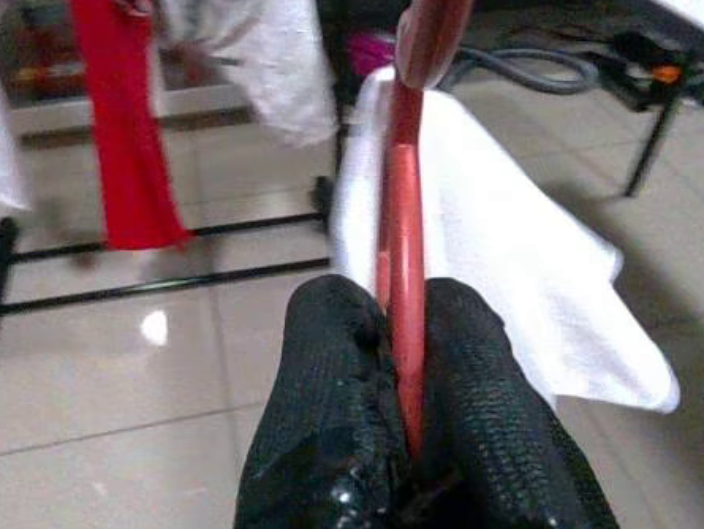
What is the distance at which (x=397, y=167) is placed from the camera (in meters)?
0.09

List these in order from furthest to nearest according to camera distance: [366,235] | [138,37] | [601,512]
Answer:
[138,37] > [366,235] > [601,512]

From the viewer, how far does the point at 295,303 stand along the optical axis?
0.293 feet

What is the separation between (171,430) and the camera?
1.00m

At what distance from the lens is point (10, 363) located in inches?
43.13

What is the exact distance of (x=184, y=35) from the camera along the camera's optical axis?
2.997 feet

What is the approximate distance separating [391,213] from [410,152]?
1.0cm

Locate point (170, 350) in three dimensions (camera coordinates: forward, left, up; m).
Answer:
(1.118, 0.320, -0.150)

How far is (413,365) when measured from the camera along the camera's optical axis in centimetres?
7.7

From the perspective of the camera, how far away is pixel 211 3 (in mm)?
887

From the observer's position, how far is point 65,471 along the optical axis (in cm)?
95.1

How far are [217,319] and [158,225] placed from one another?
8.89 inches

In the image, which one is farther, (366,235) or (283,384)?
(366,235)

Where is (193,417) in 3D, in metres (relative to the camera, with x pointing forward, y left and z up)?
(1.020, 0.253, -0.241)

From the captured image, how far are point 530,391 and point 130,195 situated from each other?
986mm

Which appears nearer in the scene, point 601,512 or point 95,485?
point 601,512

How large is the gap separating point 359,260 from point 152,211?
37.62 inches
